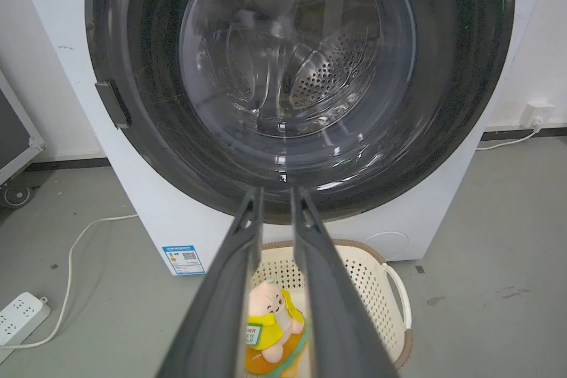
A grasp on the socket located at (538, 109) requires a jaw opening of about 10 cm.
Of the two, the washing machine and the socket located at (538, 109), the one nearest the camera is the washing machine.
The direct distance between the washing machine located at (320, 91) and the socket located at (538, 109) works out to 105 cm.
